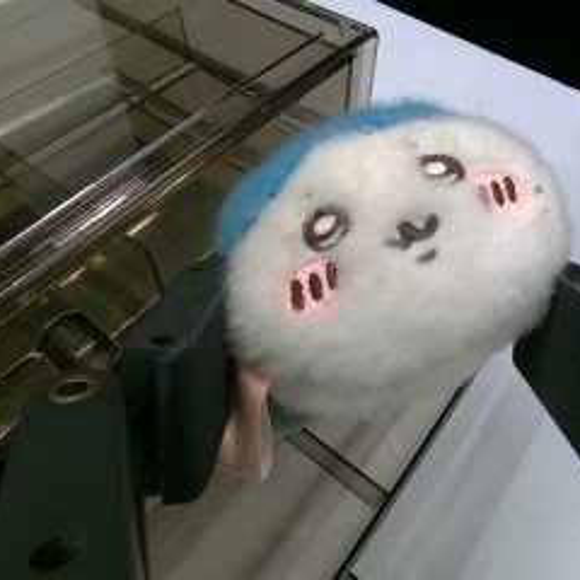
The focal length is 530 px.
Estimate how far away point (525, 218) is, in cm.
8.7
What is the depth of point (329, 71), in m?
0.134
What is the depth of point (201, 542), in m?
0.159
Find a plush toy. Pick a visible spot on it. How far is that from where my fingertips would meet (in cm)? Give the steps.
Where the fingertips would meet: at (395, 299), depth ≈ 11.2 cm
Plush toy: at (395, 235), depth ≈ 8.4 cm
Ahead = object depth - fingertip depth = 8.4 - 11.2 = -2.8 cm
Right of the fingertips ≈ -0.2 cm
Down from the fingertips ≈ -1.1 cm
Straight-line distance = √(ahead² + right² + down²) = √((-2.8)² + (-0.2)² + (-1.1)²) = 3.0 cm
